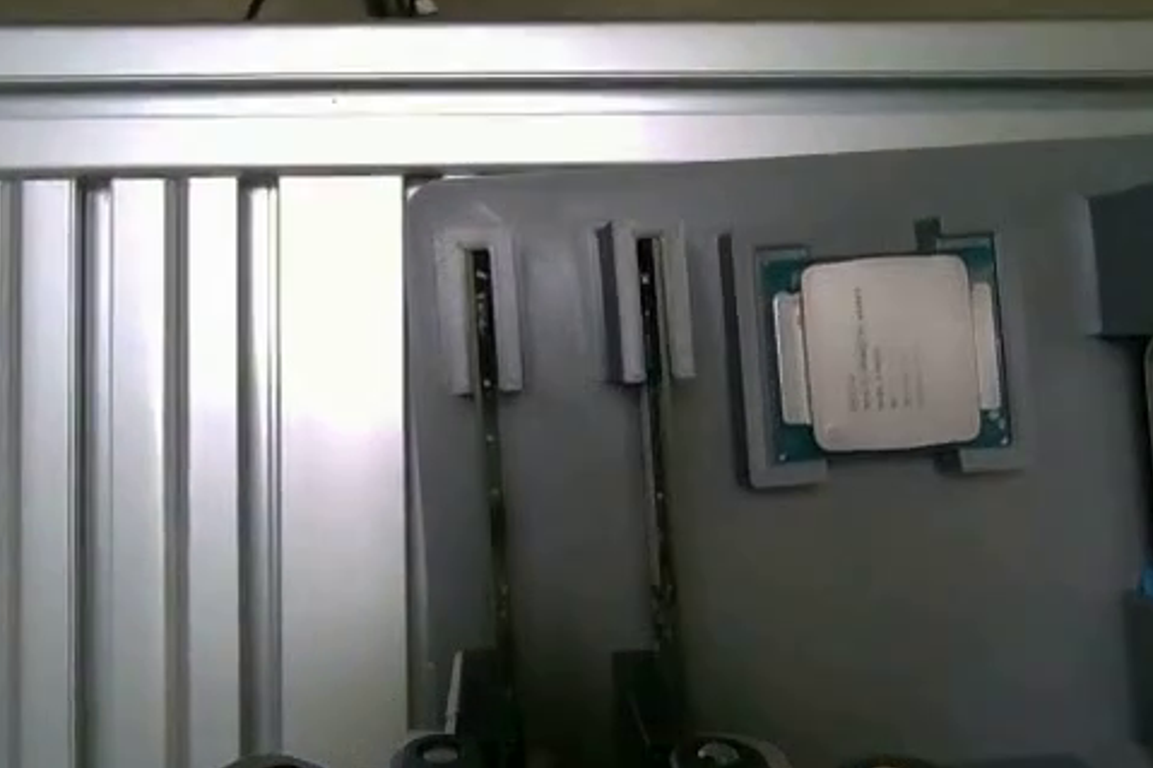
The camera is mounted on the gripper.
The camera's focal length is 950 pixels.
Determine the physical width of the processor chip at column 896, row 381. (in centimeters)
3.8
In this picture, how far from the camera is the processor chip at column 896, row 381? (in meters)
0.207
